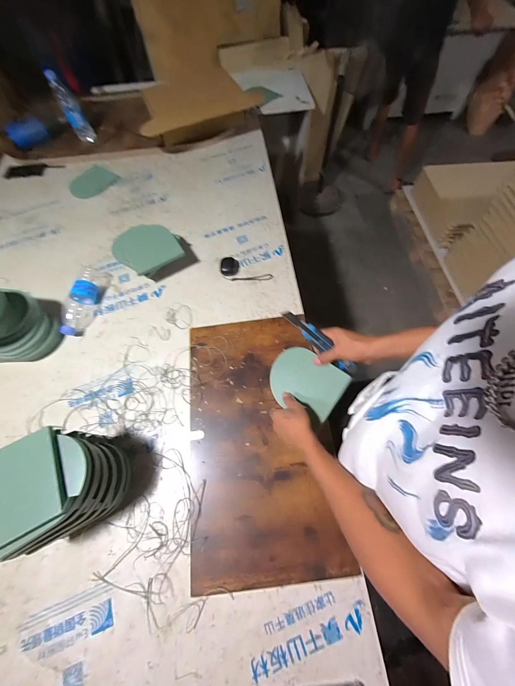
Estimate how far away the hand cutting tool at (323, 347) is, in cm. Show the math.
Edge pixels: (286, 312), (353, 371)
Physical span across the line of sight ≈ 18.8 cm
Apparent span = sqrt((353 - 286)^2 + (371 - 312)^2) = 89 px
Focal length ≈ 250 px
Depth = focal length * physical span / apparent span = 250 * 18.8 / 89 = 52.8 cm
